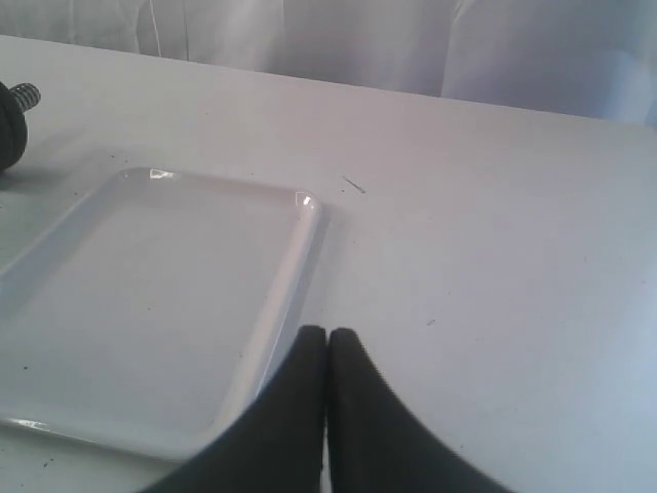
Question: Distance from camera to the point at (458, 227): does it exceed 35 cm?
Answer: yes

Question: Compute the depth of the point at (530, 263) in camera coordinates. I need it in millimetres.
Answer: ~430 mm

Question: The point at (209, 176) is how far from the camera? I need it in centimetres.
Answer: ~51.7 cm

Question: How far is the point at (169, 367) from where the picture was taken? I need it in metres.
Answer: ~0.326 m

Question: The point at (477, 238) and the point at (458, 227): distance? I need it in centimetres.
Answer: ~2.2 cm

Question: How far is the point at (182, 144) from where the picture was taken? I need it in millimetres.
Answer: ~573 mm

